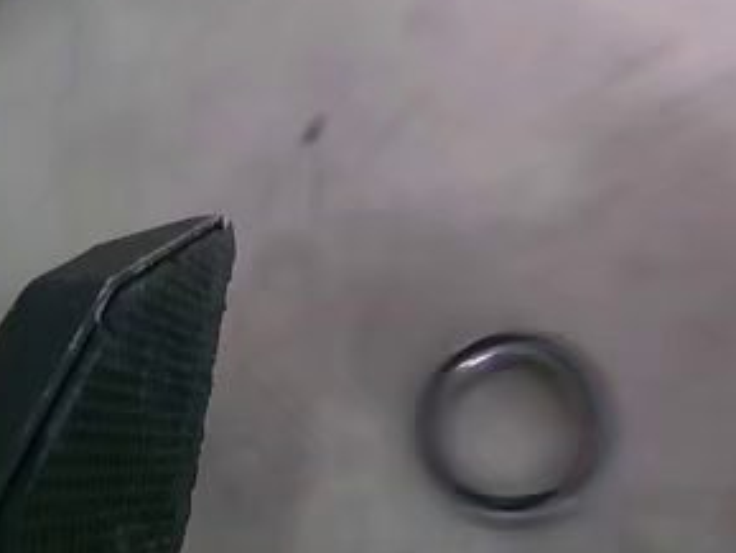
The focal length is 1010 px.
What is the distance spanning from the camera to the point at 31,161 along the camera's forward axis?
144 mm

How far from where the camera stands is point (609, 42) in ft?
0.46

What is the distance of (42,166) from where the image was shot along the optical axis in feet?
0.47

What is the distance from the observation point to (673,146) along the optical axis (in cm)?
12.7

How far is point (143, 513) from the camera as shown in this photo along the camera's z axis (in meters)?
0.08

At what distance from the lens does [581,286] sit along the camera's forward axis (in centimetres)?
11.9

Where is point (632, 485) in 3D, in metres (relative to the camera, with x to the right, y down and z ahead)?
(0.028, 0.022, 0.106)

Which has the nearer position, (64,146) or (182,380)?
(182,380)

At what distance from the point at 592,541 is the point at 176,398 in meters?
0.04

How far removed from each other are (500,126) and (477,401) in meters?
0.04

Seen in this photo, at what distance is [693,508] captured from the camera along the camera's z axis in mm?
103

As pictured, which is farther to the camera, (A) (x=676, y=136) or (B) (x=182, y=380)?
(A) (x=676, y=136)

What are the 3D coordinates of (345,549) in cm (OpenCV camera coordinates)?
(-0.2, 2.8, 10.9)

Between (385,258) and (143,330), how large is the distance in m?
0.05

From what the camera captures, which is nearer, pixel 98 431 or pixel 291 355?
pixel 98 431

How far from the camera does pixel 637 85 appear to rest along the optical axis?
134 millimetres

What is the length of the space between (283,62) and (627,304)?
62 millimetres

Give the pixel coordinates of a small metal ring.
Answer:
(508, 424)
